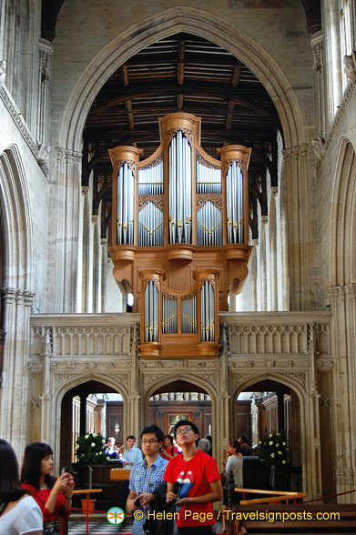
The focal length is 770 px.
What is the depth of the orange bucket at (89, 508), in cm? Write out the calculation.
Endpoints: (85, 498), (85, 514)
Actual span: about 27.0 cm
Span in pixels = 514 - 498 = 16 px
Distance = focal length * actual span / span in pixels = 770 * 27.0 / 16 = 1299.4 cm
